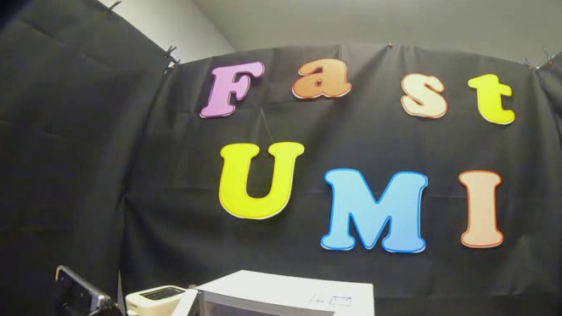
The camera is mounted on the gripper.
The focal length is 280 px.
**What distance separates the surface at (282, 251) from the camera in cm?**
87.8

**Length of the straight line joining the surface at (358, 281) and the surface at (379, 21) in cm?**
247.5

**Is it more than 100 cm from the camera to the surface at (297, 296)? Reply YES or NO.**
NO

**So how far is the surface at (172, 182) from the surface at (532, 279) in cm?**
144.4

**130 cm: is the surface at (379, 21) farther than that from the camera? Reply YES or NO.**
YES

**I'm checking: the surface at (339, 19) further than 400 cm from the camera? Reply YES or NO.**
NO

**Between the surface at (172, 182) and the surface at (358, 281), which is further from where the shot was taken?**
surface at (172, 182)

